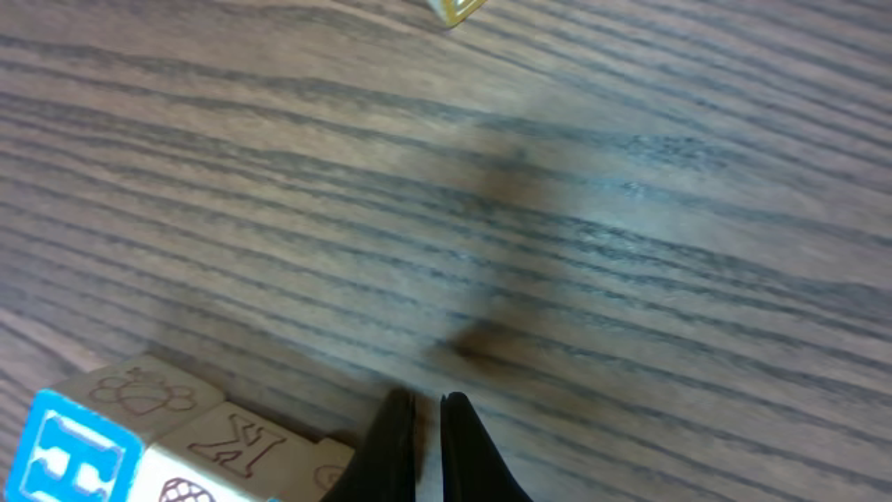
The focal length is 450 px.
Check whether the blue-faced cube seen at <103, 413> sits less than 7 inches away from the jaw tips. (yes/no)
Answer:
yes
